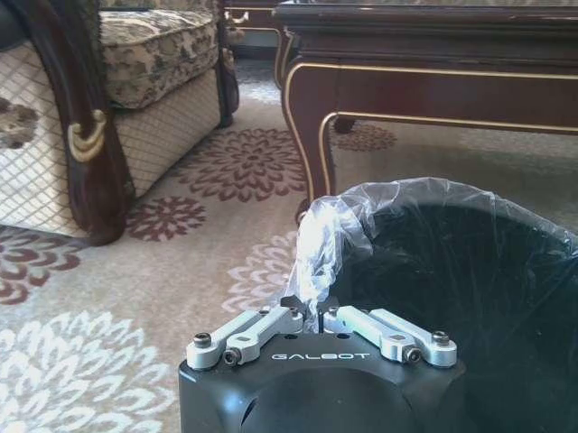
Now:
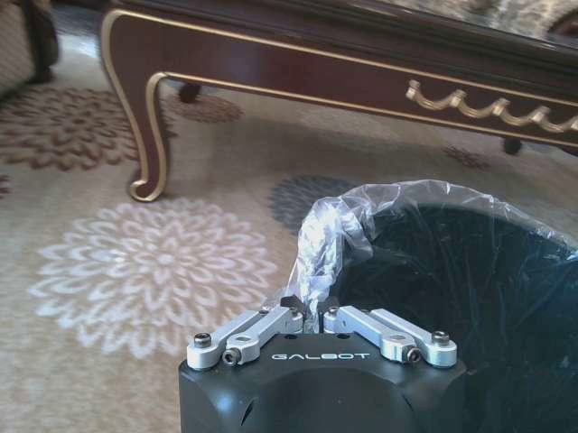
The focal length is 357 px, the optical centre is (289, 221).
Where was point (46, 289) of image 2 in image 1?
[234, 305]
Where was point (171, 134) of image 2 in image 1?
[334, 166]
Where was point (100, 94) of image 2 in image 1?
[268, 132]
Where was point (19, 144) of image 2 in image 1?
[211, 180]
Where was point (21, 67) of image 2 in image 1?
[213, 117]
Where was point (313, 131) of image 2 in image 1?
[476, 153]
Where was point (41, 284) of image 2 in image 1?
[231, 301]
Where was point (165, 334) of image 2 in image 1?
hidden
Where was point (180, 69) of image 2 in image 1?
[350, 107]
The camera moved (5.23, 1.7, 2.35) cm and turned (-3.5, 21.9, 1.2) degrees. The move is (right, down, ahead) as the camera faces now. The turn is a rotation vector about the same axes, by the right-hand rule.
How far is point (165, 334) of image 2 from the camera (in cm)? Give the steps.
Same point in image 1: hidden, so can't triangulate
Estimated depth ≈ 59.5 cm
